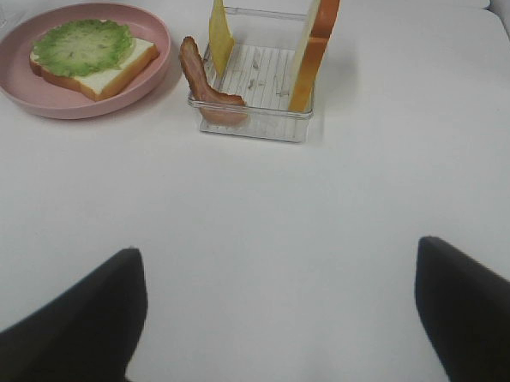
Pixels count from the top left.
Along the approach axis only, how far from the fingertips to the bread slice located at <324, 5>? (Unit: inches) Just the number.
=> 13.4
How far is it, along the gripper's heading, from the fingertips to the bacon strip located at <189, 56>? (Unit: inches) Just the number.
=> 13.6
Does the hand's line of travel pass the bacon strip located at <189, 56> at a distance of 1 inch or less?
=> no
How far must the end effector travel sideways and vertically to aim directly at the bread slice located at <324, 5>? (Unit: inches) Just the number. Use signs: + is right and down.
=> [2.2, -2.5]
